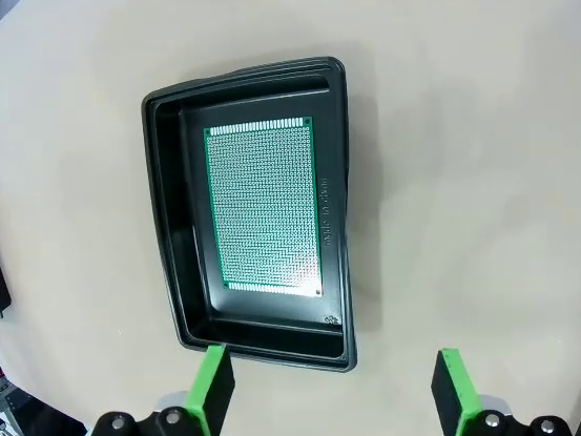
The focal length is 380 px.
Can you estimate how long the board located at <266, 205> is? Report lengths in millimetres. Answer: I'd put the board located at <266, 205> at 119 mm.
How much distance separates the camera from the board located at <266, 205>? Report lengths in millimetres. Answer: 249 mm from the camera.
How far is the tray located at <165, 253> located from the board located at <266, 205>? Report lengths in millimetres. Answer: Estimated: 80 mm.
